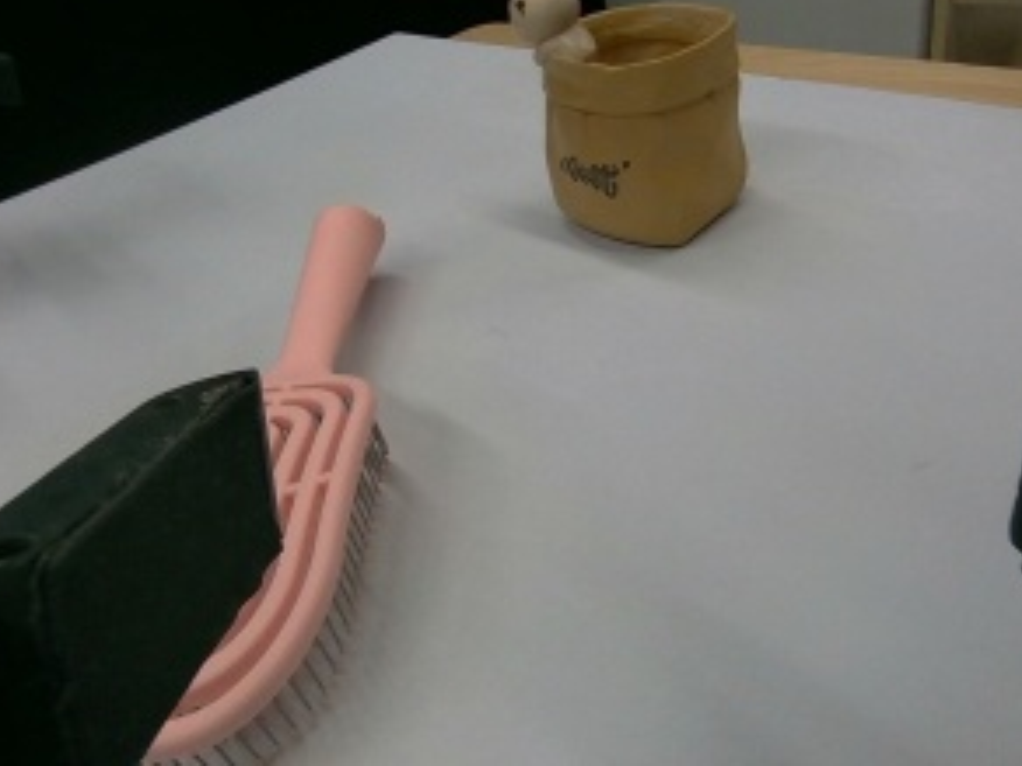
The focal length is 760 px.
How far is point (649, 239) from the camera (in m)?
0.31
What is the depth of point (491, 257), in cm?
33.5
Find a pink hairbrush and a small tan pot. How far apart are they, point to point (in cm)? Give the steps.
Pink hairbrush: pixel (302, 449), depth: about 20.6 cm
Small tan pot: pixel (645, 117), depth: about 27.6 cm
Offset in the image plane: about 14.9 cm
Depth offset = 27.6 - 20.6 = 7.0 cm
Straight-line distance = sqrt(offset in the image plane^2 + depth offset^2) = sqrt(14.9^2 + 7.0^2) = 16.5 cm
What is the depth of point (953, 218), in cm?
28.8
